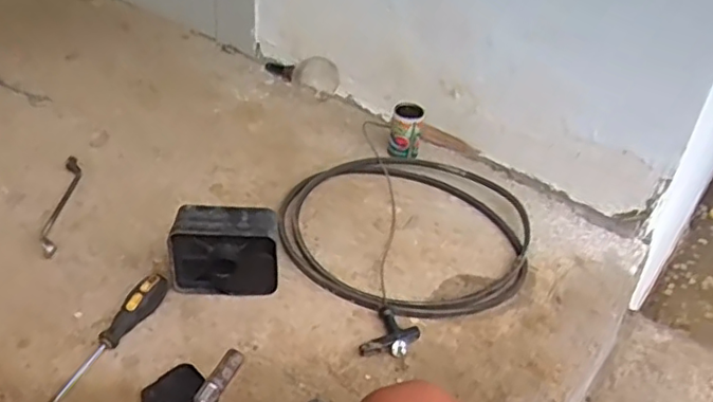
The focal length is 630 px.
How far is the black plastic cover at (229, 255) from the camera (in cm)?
80.4
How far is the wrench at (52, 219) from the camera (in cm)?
90.6
